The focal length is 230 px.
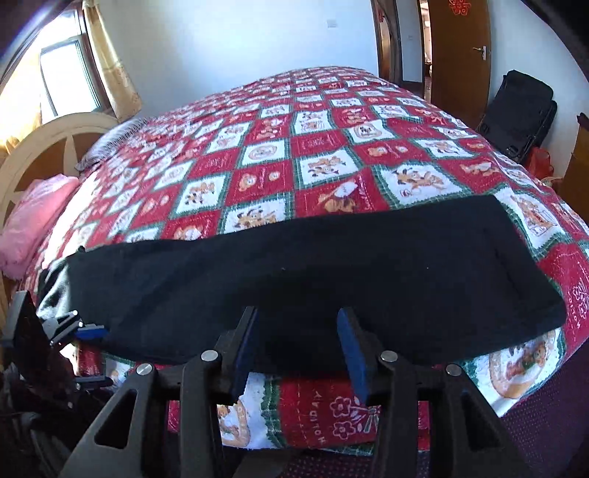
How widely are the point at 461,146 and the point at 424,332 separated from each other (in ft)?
1.101

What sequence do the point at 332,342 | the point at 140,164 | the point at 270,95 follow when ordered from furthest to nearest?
the point at 270,95, the point at 140,164, the point at 332,342

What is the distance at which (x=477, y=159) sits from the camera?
21.9 cm

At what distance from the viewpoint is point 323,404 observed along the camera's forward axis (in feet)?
0.329

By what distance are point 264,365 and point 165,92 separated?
8.978 feet

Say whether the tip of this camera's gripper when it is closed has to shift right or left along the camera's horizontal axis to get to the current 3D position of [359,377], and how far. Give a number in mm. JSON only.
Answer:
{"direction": "right", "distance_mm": 21}

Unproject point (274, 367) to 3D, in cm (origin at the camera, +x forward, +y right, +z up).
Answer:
(12.5, -1.4, -6.9)

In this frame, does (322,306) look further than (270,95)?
No

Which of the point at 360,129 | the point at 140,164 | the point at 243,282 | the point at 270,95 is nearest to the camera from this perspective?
the point at 243,282

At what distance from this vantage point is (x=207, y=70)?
1.585 m

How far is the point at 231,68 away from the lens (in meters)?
1.625

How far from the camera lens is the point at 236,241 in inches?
8.22

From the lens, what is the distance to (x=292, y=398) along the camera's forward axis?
0.356 ft

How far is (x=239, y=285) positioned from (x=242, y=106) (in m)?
0.724

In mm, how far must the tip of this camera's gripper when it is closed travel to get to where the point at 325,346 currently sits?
24

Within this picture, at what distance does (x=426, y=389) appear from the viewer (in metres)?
0.058

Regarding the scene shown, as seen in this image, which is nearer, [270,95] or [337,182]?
[337,182]

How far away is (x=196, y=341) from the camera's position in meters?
0.161

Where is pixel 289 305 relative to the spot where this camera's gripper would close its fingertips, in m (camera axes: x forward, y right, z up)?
(0.013, -0.006, 0.003)

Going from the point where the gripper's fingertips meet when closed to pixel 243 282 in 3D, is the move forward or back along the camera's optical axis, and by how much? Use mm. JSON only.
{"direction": "forward", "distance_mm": 42}

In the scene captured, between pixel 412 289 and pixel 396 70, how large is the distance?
170.34 inches

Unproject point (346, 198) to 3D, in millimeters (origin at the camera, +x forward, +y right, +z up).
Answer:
(217, 49, 54)

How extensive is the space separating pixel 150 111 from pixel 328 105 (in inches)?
96.66

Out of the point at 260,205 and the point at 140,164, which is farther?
the point at 140,164

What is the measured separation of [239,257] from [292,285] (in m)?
0.065

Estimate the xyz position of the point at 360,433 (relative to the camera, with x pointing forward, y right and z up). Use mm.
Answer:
(88, 33, -95)

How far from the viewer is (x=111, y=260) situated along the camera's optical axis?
253mm
